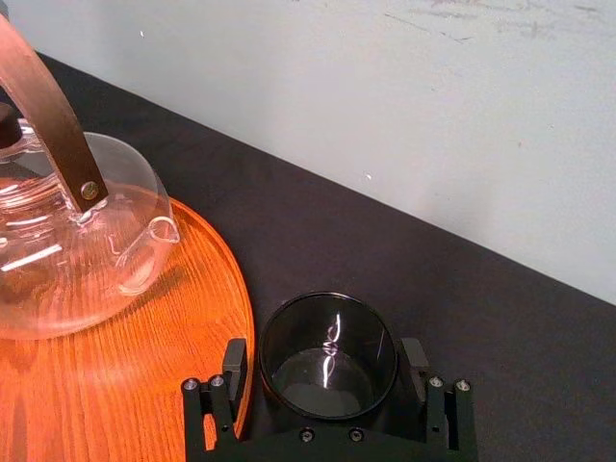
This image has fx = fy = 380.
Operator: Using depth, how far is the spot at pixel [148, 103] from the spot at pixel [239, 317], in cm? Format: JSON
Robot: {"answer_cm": 35.1}
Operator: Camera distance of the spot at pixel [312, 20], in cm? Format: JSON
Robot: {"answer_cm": 28.9}
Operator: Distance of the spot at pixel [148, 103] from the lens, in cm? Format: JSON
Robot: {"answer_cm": 47.3}
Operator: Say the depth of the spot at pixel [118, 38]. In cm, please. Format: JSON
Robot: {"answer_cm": 44.8}
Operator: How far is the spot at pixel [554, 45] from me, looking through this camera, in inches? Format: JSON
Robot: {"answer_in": 8.3}
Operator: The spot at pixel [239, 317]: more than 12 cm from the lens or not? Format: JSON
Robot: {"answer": true}
